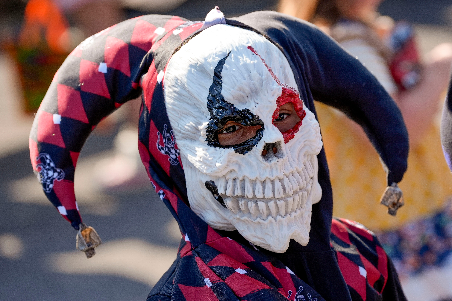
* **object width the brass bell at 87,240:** 28 millimetres.
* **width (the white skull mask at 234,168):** 144 millimetres.
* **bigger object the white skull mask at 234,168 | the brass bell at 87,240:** The white skull mask.
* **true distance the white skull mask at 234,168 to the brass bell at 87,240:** 210 millimetres.
